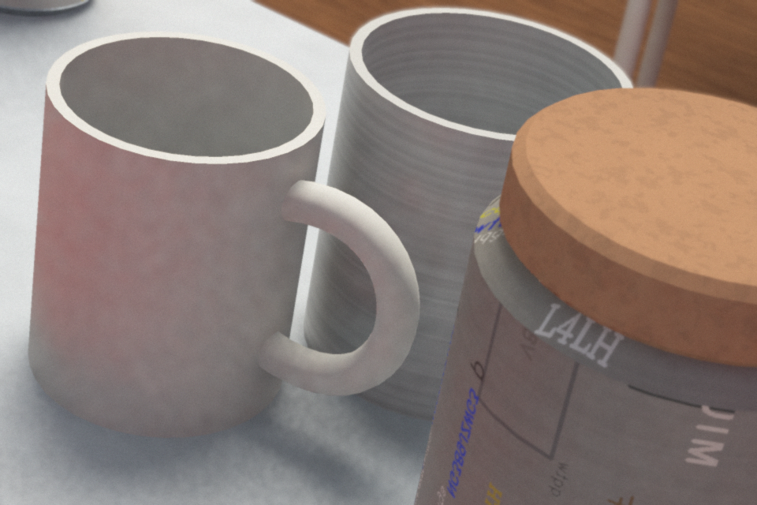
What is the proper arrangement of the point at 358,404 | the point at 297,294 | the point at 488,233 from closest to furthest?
the point at 488,233 < the point at 358,404 < the point at 297,294

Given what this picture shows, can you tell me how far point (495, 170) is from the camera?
40.4cm

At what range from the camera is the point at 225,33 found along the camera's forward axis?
0.62 m

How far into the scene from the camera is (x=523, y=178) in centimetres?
28.5

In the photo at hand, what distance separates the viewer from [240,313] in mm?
408

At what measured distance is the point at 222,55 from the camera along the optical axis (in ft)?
1.42

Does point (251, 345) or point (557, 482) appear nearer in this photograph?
point (557, 482)

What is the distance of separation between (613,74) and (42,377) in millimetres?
162

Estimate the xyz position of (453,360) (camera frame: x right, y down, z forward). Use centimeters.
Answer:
(1.3, 1.9, 30.8)

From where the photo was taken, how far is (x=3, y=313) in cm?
45.2

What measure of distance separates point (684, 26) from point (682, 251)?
2814 mm

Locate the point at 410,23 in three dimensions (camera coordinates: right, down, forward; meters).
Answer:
(0.008, -0.060, 0.452)

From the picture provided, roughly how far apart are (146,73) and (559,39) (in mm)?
109

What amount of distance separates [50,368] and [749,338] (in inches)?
8.16

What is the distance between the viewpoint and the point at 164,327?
15.85 inches

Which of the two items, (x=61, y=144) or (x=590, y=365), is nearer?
(x=590, y=365)

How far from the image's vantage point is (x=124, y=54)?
42.8 centimetres
